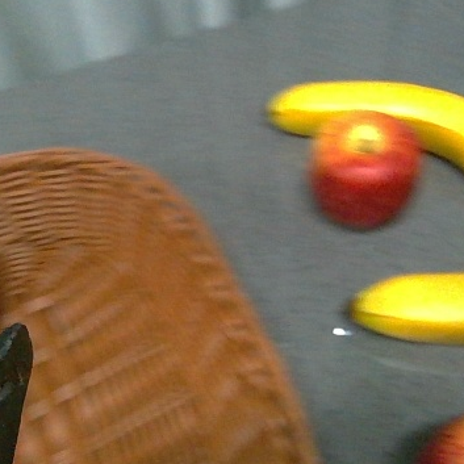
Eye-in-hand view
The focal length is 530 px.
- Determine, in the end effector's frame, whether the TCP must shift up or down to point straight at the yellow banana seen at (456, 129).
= down
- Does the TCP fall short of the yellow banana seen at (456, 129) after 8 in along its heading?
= Yes
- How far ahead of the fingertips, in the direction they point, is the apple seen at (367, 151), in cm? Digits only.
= 21.1
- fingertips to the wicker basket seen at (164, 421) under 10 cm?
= No
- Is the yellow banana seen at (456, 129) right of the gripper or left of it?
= right
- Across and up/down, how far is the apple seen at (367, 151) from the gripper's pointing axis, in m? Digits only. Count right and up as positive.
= [0.093, -0.049]
